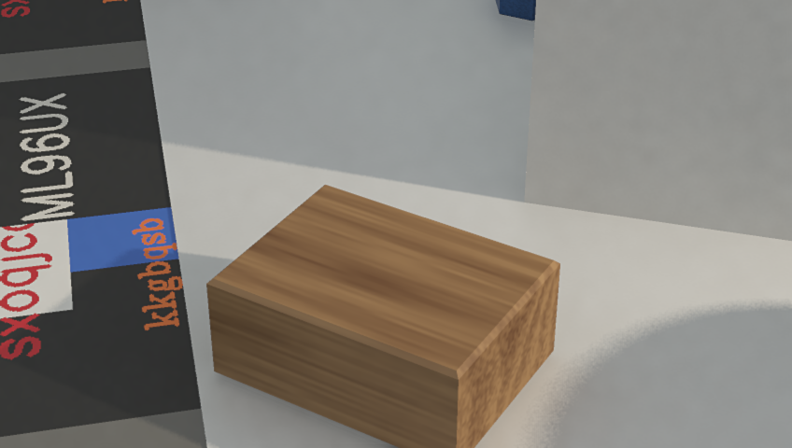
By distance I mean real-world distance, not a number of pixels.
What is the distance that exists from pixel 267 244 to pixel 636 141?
3.87 inches

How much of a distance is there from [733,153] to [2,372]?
17.5 cm

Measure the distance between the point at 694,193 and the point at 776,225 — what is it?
0.02 metres

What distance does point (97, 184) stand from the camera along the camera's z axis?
381mm

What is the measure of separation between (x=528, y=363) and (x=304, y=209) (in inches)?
2.35

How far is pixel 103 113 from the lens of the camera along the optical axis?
0.41m

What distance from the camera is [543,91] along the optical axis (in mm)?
354

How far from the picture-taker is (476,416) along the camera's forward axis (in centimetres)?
29.2

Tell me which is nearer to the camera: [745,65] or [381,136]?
[745,65]

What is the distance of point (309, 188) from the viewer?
37.9cm

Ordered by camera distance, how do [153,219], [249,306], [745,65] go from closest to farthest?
1. [249,306]
2. [745,65]
3. [153,219]

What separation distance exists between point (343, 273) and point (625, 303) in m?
0.07

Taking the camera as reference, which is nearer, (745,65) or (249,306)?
(249,306)

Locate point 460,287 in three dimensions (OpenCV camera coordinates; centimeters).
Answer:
(1.3, 1.3, 30.0)

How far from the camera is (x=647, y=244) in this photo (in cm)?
35.8

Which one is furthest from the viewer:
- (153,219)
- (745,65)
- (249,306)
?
(153,219)

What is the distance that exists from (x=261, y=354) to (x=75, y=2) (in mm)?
207

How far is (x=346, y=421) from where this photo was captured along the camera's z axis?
11.85 inches

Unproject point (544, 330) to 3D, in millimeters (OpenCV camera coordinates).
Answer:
(31, 23, 313)

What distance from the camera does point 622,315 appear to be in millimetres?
334

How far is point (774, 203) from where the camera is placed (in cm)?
35.5

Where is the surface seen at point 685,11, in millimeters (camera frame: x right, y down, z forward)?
(66, -48, 334)

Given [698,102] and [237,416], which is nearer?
[237,416]
